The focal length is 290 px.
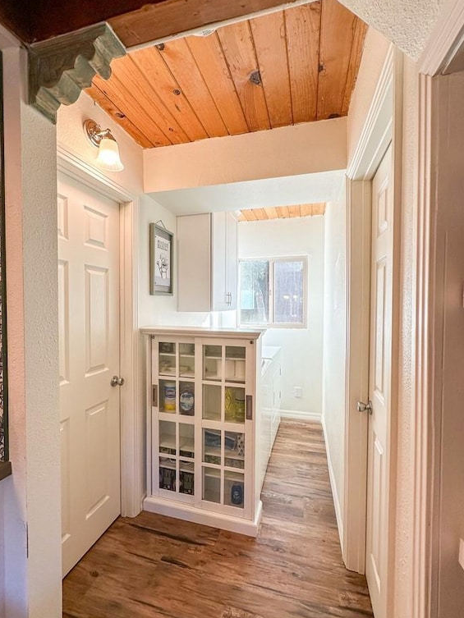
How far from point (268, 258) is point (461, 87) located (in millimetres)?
3146

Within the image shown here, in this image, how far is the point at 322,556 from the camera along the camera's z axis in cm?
155

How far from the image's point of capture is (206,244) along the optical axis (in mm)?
2307

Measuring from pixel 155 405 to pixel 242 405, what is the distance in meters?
0.60

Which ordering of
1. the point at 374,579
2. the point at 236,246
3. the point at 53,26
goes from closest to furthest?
the point at 53,26
the point at 374,579
the point at 236,246

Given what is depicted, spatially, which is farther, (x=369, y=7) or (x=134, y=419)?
(x=134, y=419)

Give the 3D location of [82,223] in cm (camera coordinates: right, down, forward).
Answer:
(-80, -46, 152)

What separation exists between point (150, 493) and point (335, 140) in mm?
2469

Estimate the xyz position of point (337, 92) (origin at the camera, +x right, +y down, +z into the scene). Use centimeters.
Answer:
(50, -102, 137)

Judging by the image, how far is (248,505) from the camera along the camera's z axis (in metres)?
1.74

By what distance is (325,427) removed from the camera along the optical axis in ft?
9.56

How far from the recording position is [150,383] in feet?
6.34

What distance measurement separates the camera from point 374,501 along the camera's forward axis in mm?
1299

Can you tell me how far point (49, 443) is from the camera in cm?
85

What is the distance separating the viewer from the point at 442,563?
55 centimetres

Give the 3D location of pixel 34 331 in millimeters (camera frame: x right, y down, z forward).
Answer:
(-565, 63, 806)

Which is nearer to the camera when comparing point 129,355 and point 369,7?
point 369,7

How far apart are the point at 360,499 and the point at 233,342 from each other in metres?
1.04

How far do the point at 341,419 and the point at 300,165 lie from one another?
4.89 feet

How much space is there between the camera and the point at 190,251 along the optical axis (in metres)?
2.34

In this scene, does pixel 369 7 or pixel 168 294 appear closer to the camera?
pixel 369 7

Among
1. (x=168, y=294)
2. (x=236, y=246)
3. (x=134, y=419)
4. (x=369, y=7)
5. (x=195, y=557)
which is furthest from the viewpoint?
(x=236, y=246)

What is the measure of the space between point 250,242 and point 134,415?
2.62 metres
